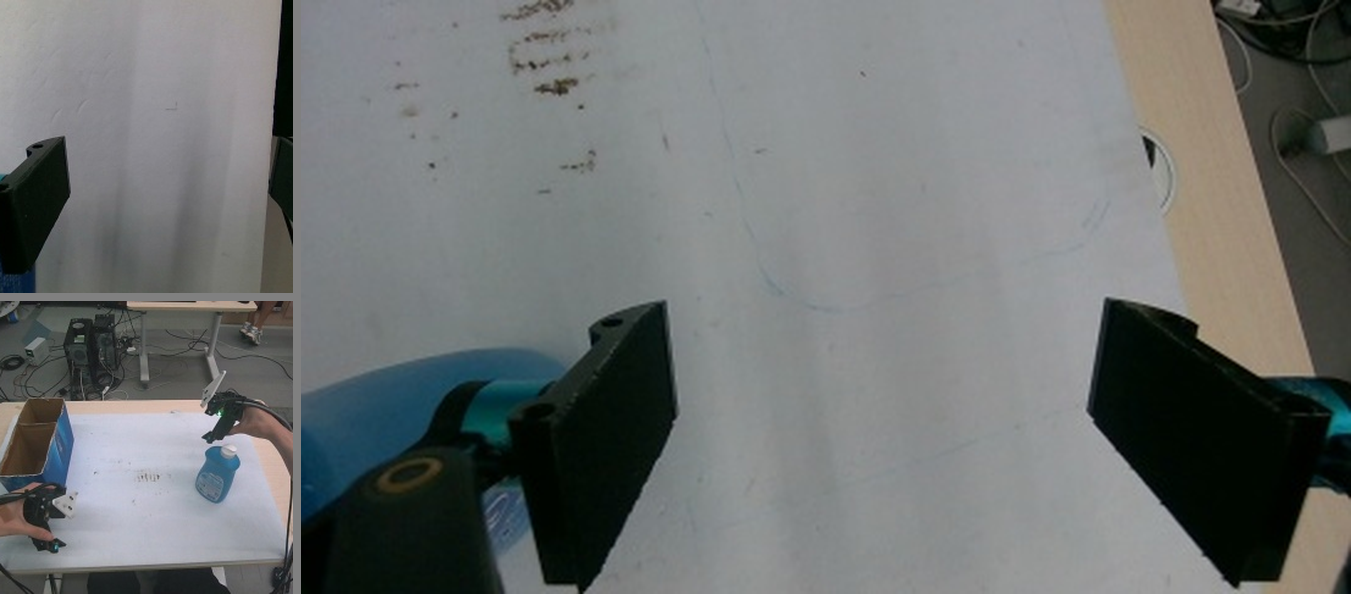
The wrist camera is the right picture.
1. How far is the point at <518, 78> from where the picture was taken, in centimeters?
The camera is 21.4 centimeters from the point at <518, 78>.
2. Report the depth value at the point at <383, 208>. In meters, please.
It's roughly 0.201 meters from the lens.
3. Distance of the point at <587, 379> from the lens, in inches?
It's about 2.9 inches away.
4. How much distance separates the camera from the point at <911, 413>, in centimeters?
About 23.3 centimeters from the camera.
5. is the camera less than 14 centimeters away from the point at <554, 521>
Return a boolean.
true
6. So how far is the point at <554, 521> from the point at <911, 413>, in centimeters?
approx 18.3 centimeters
